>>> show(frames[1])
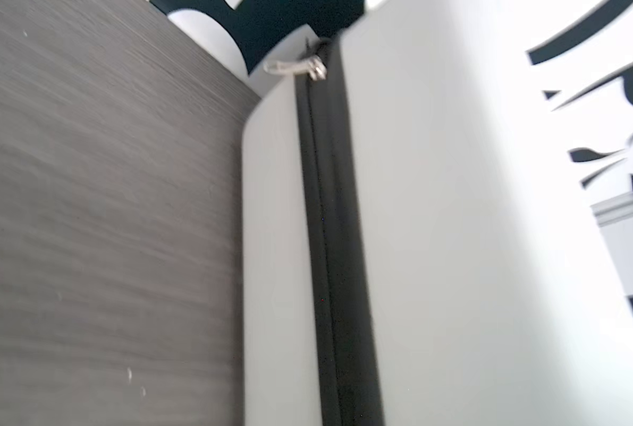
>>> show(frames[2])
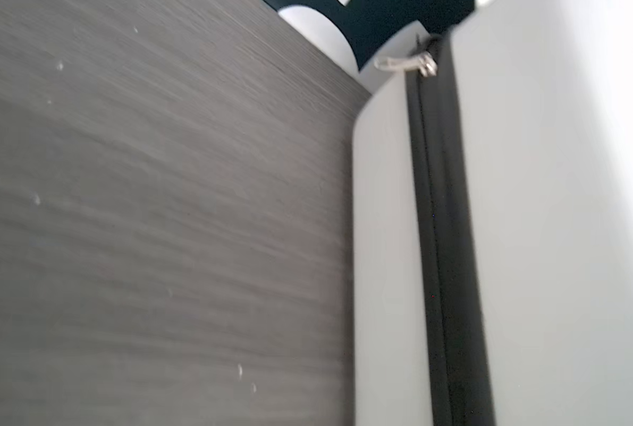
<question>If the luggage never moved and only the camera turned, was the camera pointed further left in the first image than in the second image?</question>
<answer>no</answer>
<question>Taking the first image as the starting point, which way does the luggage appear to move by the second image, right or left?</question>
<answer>right</answer>
